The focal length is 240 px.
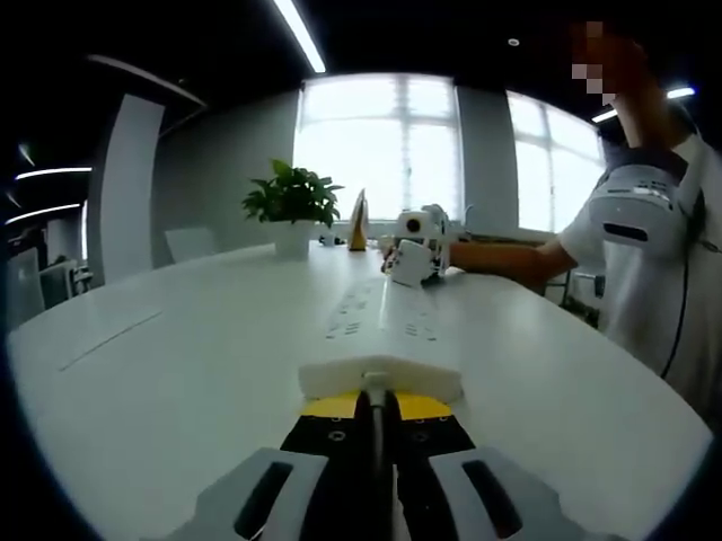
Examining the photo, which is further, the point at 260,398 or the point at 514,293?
the point at 514,293

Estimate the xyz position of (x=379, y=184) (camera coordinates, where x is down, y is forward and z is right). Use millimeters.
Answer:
(-982, 2272, 89)

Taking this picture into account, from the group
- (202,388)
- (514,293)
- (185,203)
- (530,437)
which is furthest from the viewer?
(185,203)

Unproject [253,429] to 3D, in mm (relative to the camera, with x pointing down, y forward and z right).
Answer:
(80, 100, -64)

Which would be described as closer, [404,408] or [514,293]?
[404,408]

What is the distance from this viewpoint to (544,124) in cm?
181.2

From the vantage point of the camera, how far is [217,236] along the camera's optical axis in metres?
2.335

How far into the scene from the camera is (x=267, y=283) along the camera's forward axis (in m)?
0.425

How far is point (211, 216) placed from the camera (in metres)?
2.284

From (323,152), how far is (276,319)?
246.2cm

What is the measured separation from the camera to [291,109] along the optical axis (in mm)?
2015

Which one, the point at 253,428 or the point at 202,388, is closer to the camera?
the point at 253,428

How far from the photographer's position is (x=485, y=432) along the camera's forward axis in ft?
0.323

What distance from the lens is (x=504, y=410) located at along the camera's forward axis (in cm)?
11.2

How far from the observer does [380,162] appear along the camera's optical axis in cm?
222.4

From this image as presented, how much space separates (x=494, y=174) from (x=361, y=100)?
1625 mm

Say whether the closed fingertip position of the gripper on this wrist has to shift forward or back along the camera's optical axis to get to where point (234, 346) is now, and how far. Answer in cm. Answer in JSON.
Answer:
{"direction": "forward", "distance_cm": 6.5}

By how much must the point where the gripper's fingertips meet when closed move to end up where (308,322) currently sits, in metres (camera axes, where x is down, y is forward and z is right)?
(-0.006, 0.126, -0.065)

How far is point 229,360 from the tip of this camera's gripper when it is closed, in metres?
0.123

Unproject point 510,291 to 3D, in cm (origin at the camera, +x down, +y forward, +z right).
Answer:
(1.6, 36.0, 23.9)

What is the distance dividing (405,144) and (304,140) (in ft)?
3.593

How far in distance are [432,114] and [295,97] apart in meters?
1.527

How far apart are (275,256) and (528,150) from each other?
275.7cm

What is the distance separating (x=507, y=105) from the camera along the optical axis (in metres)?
1.832

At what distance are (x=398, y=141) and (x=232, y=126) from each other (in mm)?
1966

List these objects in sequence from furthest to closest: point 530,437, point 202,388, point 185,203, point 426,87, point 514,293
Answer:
point 185,203 > point 426,87 > point 514,293 > point 202,388 > point 530,437

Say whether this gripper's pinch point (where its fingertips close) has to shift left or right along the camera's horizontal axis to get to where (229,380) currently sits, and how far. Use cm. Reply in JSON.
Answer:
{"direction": "left", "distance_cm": 9.9}
